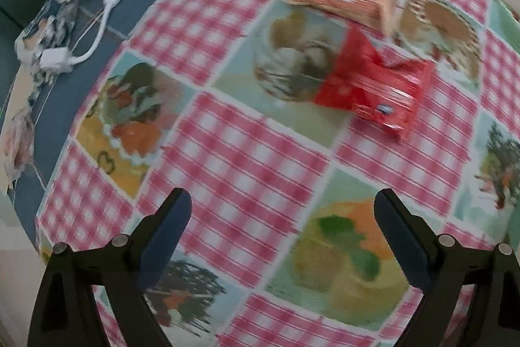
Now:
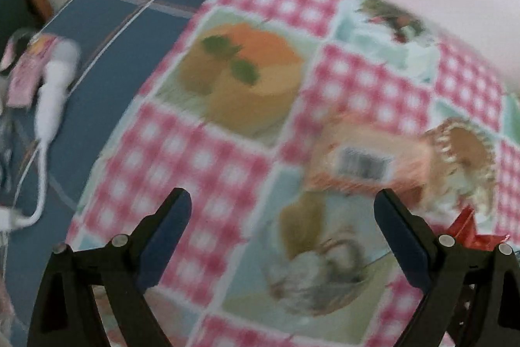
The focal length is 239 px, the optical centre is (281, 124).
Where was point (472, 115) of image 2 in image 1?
[452, 1]
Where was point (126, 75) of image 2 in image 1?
out of view
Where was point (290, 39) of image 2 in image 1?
out of view
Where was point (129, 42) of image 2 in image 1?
out of view
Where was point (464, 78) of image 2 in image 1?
out of view
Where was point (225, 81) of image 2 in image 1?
out of view
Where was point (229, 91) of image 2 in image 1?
out of view
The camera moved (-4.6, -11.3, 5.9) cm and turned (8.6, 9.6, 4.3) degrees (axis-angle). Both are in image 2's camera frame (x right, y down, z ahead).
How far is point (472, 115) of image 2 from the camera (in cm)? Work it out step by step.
Match in image 1: (452, 1)
Lens distortion: too large to triangulate
Depth by eye ~ 18.5 cm
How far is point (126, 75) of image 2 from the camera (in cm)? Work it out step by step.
Match in image 1: out of view, so can't triangulate
Depth by eye ~ 17.1 cm
